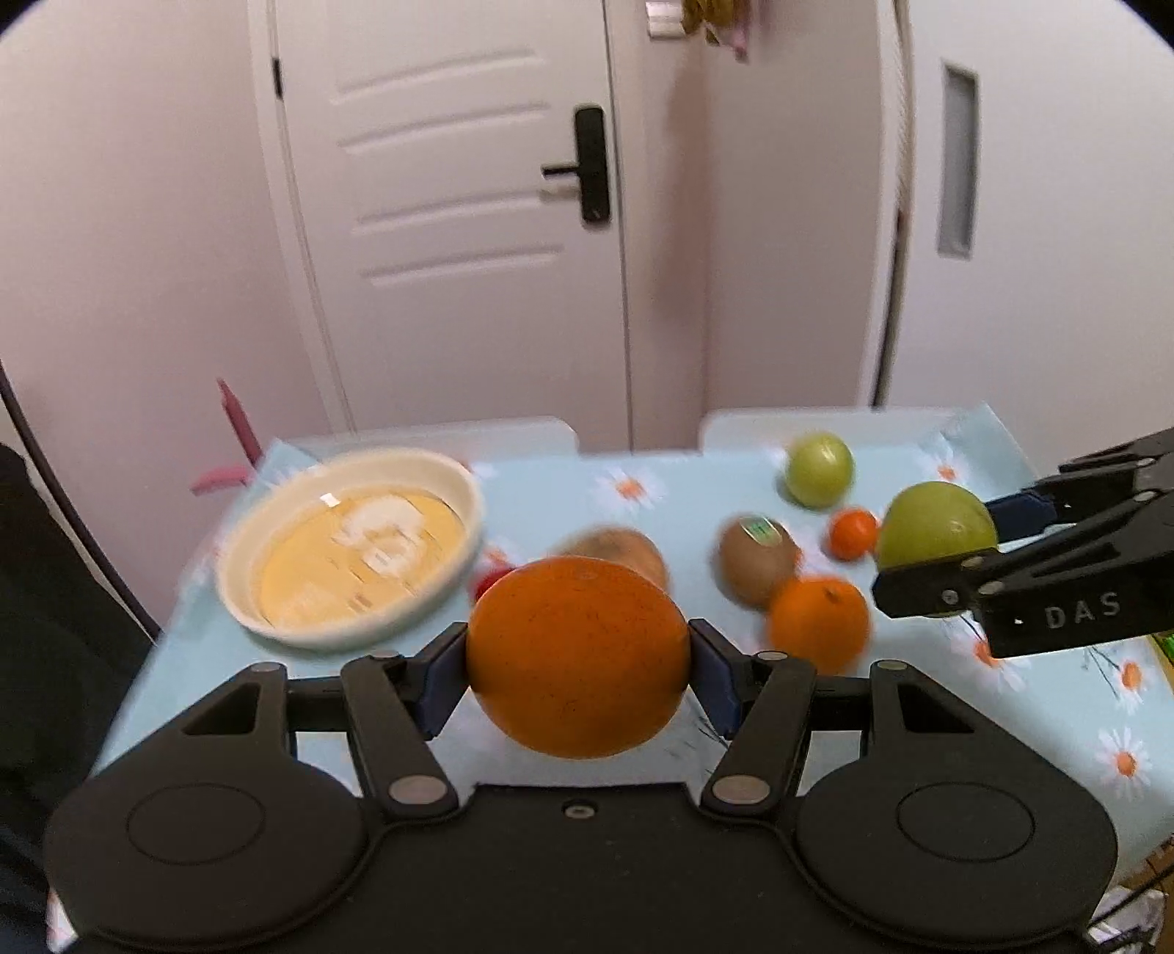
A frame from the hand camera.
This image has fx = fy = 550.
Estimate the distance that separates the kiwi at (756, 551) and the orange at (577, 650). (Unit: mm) 217
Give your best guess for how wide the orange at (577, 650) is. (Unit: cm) 5.4
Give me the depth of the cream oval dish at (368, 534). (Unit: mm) 391
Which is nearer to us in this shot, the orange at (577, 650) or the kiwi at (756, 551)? orange
